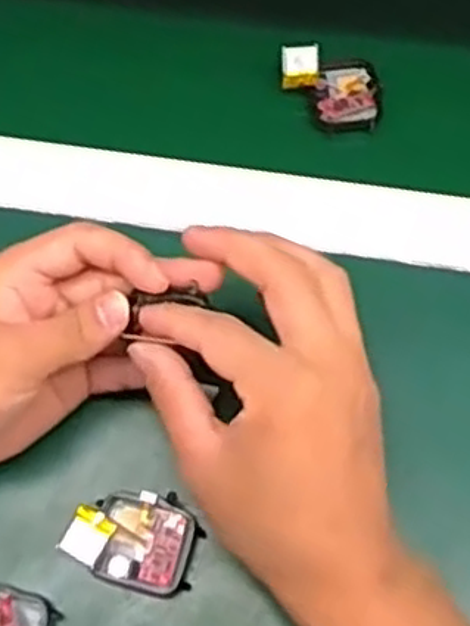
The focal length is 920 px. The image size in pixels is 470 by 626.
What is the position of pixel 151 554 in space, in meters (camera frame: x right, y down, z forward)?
(-0.036, 0.102, 0.397)

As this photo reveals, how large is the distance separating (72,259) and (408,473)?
0.586 feet

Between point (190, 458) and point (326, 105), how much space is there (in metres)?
0.222

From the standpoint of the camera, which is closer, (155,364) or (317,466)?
(317,466)

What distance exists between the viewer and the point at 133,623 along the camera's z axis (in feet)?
1.305

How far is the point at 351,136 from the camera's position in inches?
19.08

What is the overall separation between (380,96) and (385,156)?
0.108 ft

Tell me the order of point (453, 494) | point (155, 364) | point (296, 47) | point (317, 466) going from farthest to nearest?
point (296, 47)
point (453, 494)
point (155, 364)
point (317, 466)

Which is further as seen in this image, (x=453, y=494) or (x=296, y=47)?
(x=296, y=47)

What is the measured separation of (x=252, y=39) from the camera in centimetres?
48.8

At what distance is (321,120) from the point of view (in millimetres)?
483

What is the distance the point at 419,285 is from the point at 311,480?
0.485 feet

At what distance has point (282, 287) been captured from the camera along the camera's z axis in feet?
1.167

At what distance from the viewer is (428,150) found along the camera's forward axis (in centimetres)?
48.0

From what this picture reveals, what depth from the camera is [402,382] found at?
0.433 metres

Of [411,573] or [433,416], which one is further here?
[433,416]

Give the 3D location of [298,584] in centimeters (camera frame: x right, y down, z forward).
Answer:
(2.3, 9.7, 33.9)

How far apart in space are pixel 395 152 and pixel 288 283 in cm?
16.0

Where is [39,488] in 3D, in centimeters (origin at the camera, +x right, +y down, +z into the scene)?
(-9.0, 8.0, 42.3)

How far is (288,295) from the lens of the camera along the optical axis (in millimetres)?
354

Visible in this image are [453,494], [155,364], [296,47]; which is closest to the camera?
[155,364]

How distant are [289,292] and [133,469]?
0.126 m

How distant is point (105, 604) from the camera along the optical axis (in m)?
0.400
